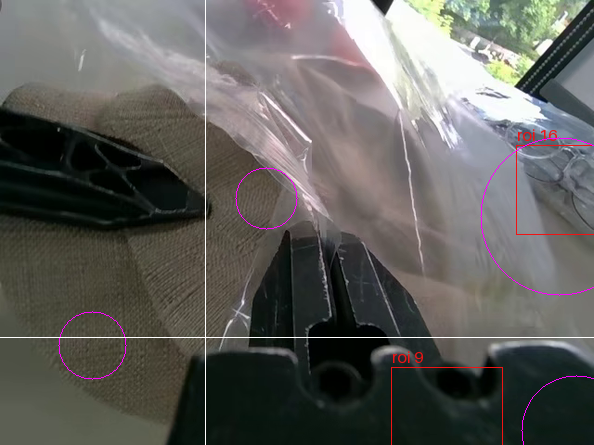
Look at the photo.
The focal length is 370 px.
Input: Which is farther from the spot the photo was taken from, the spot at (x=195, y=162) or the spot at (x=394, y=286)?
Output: spot at (x=195, y=162)
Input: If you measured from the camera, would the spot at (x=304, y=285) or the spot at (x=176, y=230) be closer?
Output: spot at (x=304, y=285)
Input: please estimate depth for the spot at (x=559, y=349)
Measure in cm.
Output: 6
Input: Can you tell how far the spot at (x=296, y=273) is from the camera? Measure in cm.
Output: 7
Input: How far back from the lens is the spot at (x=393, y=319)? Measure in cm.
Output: 6
